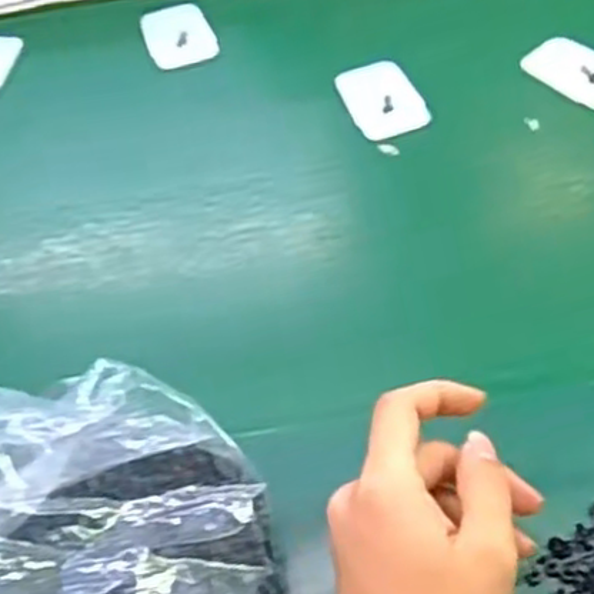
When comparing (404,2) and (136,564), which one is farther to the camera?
(404,2)

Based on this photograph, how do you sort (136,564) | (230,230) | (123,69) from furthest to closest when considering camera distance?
(123,69) > (230,230) > (136,564)

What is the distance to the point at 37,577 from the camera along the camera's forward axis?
343mm

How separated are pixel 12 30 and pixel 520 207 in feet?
1.283

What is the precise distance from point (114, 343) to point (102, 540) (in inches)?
7.58

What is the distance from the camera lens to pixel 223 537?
0.371 m

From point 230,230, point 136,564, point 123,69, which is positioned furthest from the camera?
point 123,69

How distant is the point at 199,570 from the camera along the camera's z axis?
365 millimetres

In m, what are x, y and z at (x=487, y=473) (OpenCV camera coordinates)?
(0.075, 0.070, 0.355)

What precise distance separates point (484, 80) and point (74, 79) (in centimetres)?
28.4

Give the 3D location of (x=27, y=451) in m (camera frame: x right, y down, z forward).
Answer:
(-0.108, 0.062, 0.366)

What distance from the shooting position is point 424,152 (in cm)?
58.8

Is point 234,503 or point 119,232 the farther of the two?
point 119,232

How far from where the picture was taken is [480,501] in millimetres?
345

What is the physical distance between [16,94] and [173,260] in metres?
0.201

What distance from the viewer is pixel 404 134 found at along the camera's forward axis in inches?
23.35

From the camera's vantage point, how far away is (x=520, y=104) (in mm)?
596

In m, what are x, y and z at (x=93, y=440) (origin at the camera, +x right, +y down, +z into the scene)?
(-0.083, 0.059, 0.372)

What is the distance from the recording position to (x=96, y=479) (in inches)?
14.90

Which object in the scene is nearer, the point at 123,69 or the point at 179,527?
the point at 179,527

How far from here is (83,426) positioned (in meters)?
0.372

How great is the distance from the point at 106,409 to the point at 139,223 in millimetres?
209

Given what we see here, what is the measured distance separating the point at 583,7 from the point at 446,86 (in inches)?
7.17
